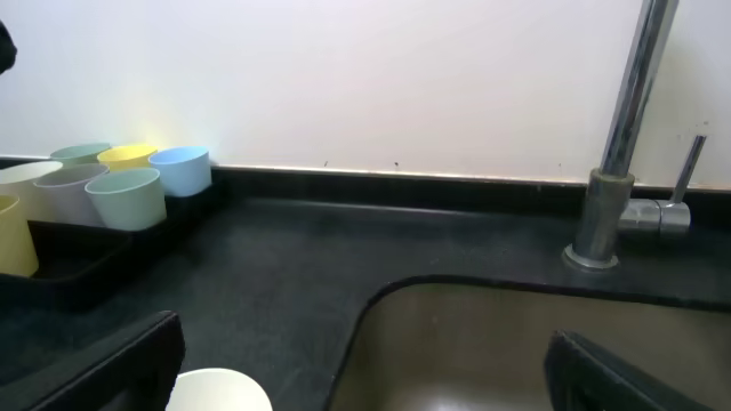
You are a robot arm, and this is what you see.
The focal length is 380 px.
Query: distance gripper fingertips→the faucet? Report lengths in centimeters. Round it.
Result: 36 centimetres
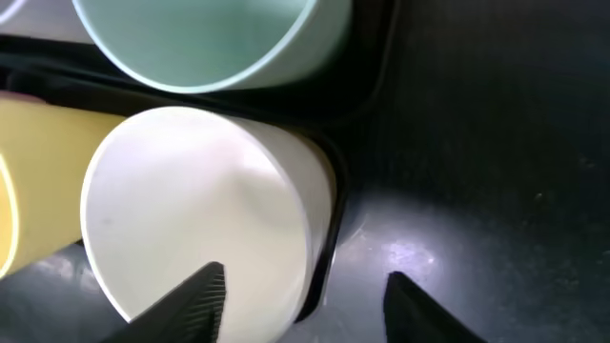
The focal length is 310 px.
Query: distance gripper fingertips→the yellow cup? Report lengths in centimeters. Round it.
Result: 11 centimetres
